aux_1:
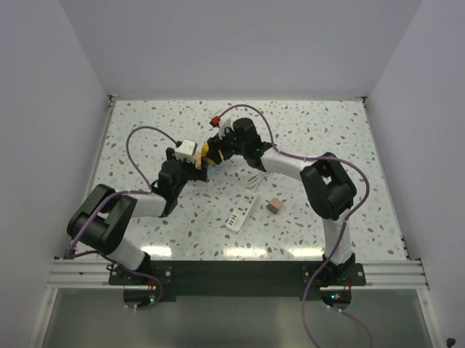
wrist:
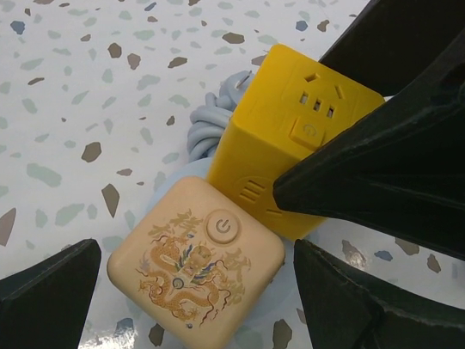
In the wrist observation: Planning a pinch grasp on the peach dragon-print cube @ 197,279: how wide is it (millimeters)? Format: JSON {"estimate_mm": 55}
